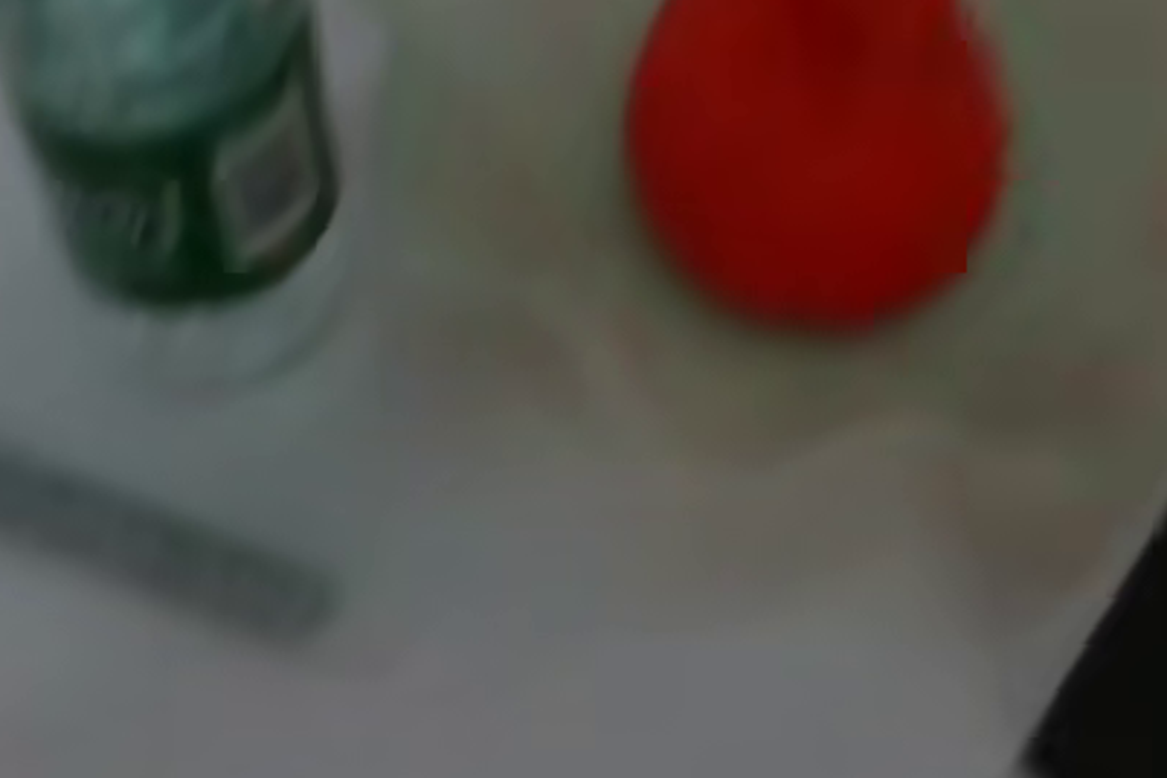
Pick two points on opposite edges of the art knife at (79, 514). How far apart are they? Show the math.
Actual span: about 1.8 cm
Opposite edges: (64, 554), (95, 476)
Span in the image = sqrt((95 - 64)^2 + (554 - 476)^2) = 84 px
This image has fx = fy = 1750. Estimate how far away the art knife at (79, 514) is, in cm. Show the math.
Distance = focal length * actual span / span in the image = 1750 * 1.8 / 84 = 37.5 cm
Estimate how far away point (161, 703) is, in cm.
35.4
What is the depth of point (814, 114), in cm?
35.5
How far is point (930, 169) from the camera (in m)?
0.363
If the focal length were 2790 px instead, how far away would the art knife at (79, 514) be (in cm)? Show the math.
Distance = focal length * actual span / span in the image = 2790 * 1.8 / 84 = 59.8 cm
